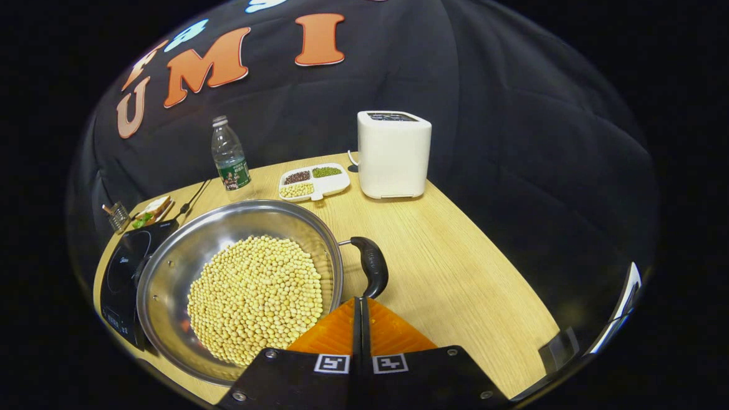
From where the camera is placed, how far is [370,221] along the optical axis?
32.8cm

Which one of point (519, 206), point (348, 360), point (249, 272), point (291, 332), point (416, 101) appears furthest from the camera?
point (416, 101)

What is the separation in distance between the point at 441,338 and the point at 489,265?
137mm

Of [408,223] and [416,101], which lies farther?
[416,101]

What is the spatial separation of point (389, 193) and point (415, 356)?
318mm

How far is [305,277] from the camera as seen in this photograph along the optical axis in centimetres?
21.7

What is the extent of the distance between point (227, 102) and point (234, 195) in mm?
457

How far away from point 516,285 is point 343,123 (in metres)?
0.71

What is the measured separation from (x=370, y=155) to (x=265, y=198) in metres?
0.26

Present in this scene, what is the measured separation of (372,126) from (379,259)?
0.23 meters

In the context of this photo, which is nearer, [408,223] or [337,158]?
[408,223]

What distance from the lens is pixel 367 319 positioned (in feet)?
0.34

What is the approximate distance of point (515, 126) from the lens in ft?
1.56

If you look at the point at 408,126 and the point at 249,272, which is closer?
the point at 249,272

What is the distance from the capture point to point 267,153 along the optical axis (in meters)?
0.64

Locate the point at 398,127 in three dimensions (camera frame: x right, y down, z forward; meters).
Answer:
(0.054, -0.139, 0.292)

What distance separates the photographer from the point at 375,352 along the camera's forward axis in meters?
0.07

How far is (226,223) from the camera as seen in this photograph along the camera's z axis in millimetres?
256

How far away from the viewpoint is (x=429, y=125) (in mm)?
298

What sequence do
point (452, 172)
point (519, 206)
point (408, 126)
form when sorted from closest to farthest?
point (408, 126) < point (519, 206) < point (452, 172)

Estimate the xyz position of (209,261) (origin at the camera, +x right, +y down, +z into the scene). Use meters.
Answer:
(-0.239, 0.096, 0.230)

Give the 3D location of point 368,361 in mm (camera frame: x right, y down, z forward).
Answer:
(2, 78, 63)

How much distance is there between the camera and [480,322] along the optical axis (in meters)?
0.16
